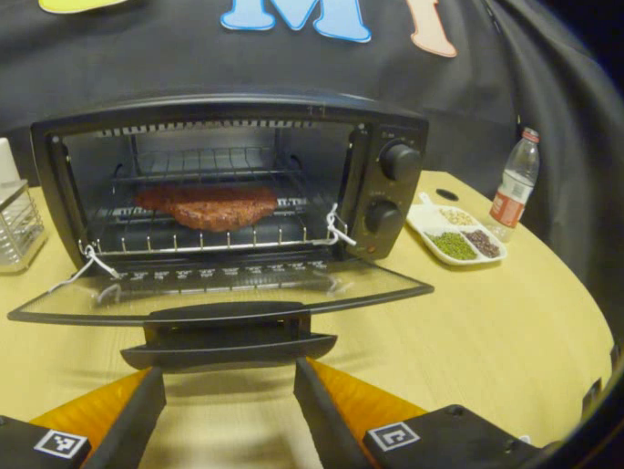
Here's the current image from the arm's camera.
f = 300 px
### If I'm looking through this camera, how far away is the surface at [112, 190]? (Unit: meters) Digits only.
0.290

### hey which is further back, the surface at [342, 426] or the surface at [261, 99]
surface at [261, 99]

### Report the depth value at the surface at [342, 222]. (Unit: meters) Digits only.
0.302

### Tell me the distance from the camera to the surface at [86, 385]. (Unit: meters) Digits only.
0.150

